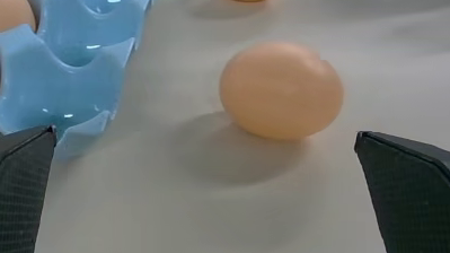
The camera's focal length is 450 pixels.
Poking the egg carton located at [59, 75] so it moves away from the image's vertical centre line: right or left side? right
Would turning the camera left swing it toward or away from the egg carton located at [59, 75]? toward
